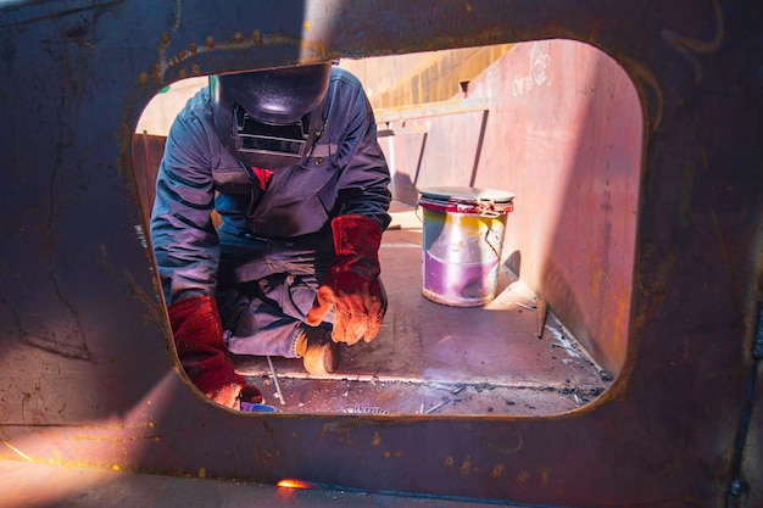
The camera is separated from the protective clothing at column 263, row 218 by 1435mm.
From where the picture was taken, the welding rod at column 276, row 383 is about 1314mm away.
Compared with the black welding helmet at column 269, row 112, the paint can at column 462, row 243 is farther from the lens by 800mm.
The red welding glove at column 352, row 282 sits 1186mm from the camera.
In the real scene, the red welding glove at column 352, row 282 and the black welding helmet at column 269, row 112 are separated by 422mm, point to point.
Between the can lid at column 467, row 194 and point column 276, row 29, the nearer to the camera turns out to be point column 276, row 29.
